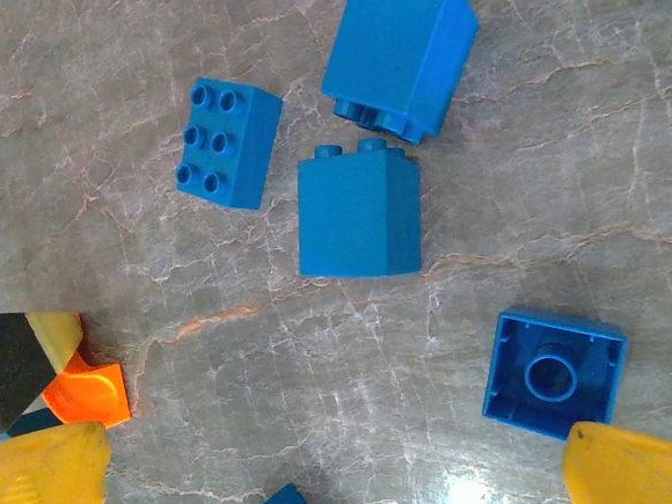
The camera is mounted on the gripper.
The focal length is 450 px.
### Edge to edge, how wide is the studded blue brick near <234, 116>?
Around 3.7 cm

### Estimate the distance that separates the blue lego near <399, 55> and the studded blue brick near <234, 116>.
Around 7.5 cm

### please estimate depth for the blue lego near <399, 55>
Around 13.0 cm

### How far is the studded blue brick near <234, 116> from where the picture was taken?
Around 17.7 cm

